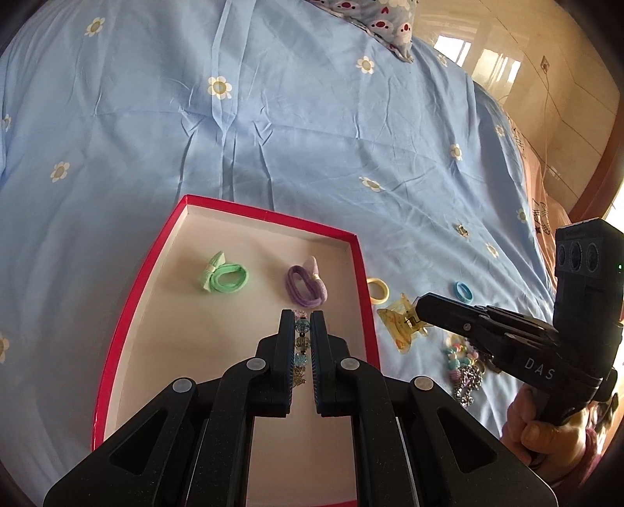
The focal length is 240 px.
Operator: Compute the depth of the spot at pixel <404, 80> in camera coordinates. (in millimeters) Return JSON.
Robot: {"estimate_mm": 422}
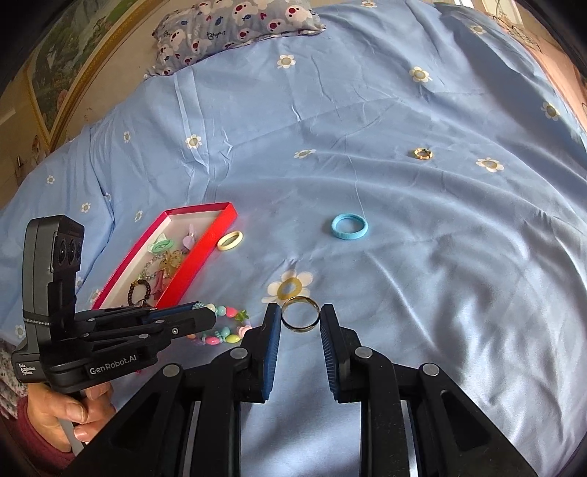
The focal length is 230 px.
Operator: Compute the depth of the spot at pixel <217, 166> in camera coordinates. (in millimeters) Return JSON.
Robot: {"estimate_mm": 527}
